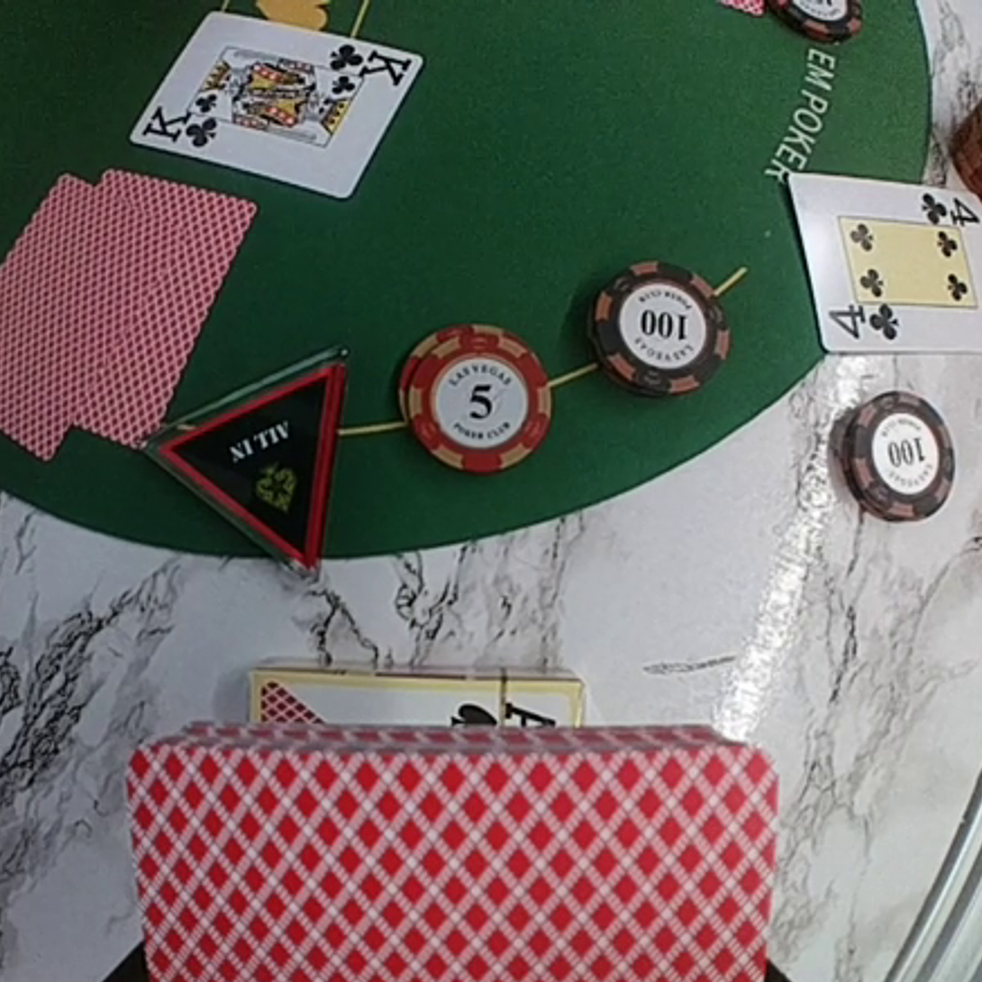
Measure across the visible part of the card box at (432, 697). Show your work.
True size ≈ 9.1 cm
Opposite edges: (250, 693), (584, 701)
Apparent size = √((584 - 250)² + (701 - 693)²) = 334 px
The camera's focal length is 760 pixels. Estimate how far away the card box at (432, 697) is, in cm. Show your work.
Depth = focal length × true size / apparent size = 760 × 9.1 / 334 = 20.7 cm
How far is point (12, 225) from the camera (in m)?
0.228
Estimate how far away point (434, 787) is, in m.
0.064
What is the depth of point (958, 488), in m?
0.212
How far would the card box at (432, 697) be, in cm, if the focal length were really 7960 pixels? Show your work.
Depth = focal length × true size / apparent size = 7960 × 9.1 / 334 = 216.9 cm
